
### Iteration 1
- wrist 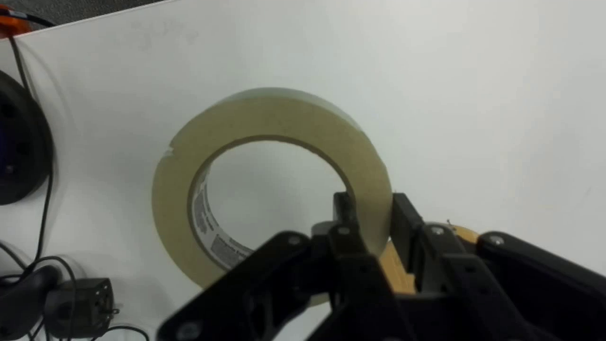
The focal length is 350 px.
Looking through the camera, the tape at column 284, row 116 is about 15 centimetres away.
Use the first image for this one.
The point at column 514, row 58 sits 34 centimetres from the camera.
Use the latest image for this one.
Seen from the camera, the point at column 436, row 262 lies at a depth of 11 centimetres.

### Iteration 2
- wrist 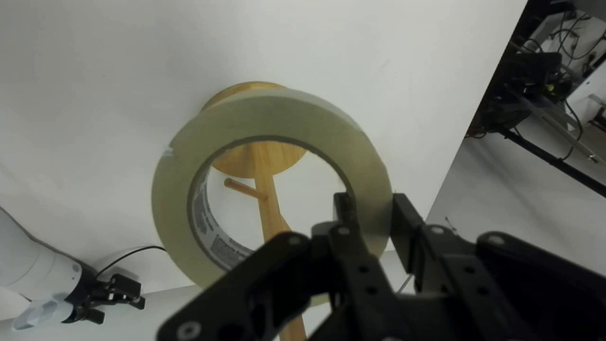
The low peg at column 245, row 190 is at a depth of 37 centimetres.
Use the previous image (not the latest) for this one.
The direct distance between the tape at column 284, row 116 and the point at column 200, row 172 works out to 5 centimetres.
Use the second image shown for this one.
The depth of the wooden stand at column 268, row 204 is 39 centimetres.
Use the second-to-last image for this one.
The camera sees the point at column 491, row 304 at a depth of 8 centimetres.
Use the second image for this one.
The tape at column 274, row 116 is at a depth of 14 centimetres.
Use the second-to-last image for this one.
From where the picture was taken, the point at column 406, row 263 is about 14 centimetres away.
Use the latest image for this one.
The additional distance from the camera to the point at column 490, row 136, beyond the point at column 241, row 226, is 59 centimetres.
